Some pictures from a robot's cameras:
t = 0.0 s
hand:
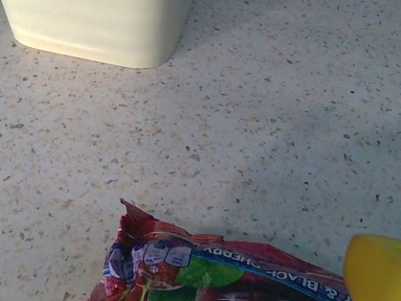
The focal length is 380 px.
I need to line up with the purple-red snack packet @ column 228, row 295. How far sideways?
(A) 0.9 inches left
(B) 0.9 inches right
B
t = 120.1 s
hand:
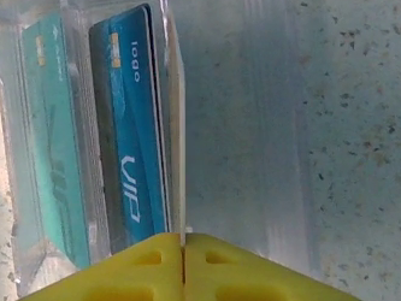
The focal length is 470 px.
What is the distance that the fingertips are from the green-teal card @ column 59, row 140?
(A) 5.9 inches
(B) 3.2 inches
B
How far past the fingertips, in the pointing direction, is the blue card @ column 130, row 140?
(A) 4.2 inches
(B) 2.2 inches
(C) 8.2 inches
B
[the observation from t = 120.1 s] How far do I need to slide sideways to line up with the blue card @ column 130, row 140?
0.6 inches left
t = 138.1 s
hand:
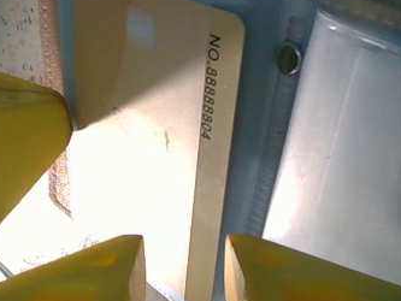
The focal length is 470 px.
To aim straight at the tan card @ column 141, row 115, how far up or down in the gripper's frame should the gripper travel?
0.5 inches up
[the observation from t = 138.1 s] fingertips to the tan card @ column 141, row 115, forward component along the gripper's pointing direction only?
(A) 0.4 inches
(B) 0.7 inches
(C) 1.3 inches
C
